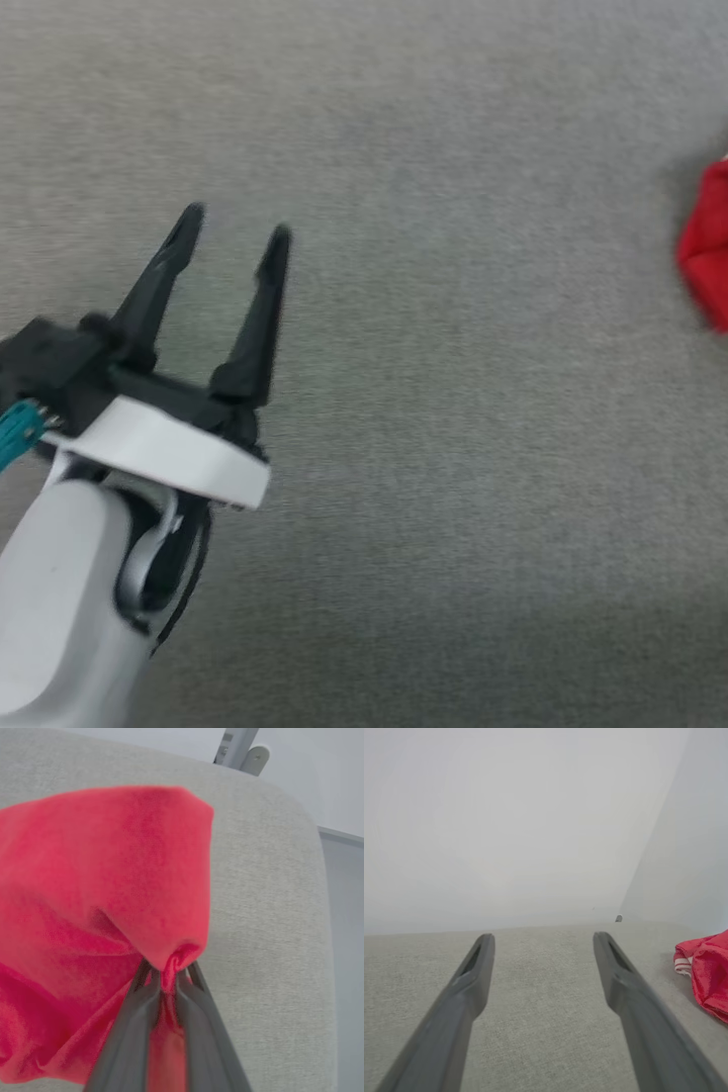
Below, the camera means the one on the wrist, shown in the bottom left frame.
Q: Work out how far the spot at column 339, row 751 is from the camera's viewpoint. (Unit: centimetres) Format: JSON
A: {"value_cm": 48.1}
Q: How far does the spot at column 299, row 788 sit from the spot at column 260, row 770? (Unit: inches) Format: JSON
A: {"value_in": 4.5}
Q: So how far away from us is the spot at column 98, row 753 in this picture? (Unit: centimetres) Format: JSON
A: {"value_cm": 25.4}
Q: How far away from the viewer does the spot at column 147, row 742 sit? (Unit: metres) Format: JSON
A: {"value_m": 0.412}
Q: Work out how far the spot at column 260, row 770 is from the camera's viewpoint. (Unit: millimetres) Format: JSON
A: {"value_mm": 505}
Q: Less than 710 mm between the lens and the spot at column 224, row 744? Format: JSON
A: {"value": true}
